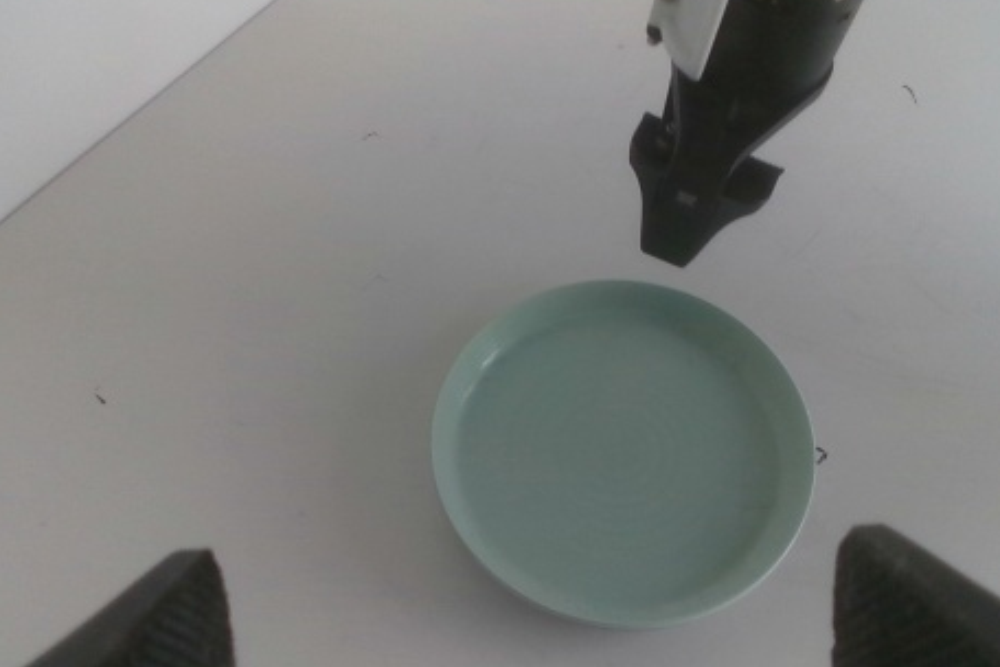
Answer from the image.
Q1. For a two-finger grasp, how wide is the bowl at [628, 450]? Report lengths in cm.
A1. 18.6 cm

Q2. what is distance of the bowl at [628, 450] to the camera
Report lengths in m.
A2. 0.512 m

